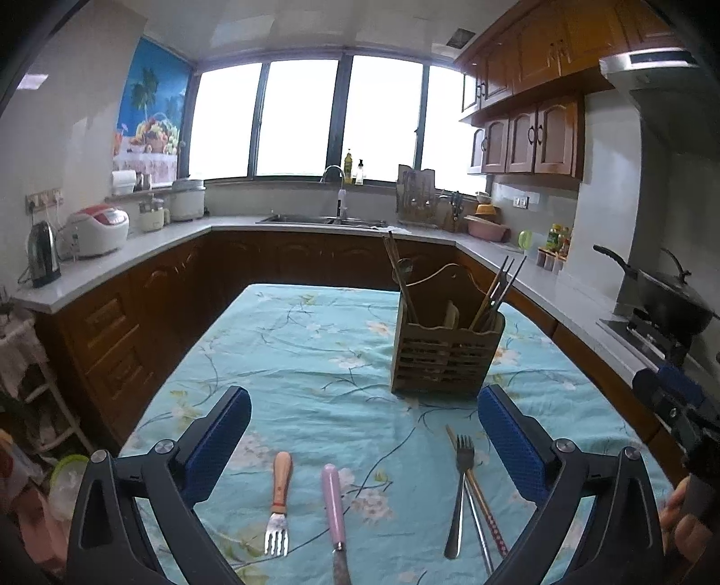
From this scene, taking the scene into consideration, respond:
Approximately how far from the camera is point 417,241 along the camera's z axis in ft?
5.182

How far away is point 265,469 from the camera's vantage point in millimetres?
278

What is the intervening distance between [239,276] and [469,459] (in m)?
1.597

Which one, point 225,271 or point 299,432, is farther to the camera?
point 225,271

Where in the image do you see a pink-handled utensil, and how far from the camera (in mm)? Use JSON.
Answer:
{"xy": [334, 504], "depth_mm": 242}

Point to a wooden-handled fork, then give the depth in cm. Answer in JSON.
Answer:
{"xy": [280, 500], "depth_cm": 23.8}

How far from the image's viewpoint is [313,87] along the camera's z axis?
5.210 ft

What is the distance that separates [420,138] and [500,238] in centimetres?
95.2

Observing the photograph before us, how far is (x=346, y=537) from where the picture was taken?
0.690ft

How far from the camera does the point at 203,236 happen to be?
1.423 metres

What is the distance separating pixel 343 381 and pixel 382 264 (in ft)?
4.035

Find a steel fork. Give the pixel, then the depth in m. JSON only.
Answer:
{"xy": [460, 486], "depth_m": 0.255}

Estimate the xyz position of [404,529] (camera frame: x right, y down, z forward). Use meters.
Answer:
(0.045, 0.228, 0.221)

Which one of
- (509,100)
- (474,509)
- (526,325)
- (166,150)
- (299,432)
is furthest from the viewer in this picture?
(166,150)

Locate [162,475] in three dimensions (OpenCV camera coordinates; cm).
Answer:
(-5.1, 4.3, 5.0)

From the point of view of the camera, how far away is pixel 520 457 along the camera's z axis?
0.070 metres

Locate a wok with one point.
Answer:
(666,297)

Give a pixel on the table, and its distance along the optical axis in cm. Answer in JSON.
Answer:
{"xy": [288, 360], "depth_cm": 47.7}

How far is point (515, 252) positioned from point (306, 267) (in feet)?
4.292

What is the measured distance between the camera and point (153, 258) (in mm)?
973

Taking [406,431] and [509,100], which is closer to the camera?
[406,431]

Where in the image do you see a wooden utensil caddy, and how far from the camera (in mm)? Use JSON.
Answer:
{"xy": [446, 356], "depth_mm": 402}

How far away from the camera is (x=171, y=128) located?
1.422 m
